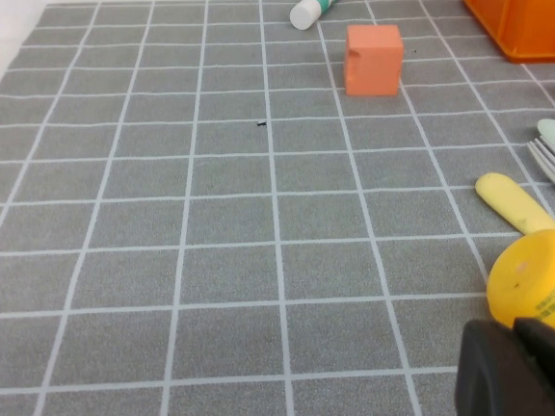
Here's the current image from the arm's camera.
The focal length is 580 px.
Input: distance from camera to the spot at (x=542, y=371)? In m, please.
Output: 0.091 meters.
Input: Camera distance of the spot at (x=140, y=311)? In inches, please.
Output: 10.4 inches.
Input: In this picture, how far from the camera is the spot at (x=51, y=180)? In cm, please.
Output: 34.2 centimeters.
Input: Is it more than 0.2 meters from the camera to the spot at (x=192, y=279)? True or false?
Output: True.
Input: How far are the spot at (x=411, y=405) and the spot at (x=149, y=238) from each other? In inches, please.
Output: 6.0 inches.
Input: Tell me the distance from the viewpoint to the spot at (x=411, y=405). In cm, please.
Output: 22.6 centimeters.
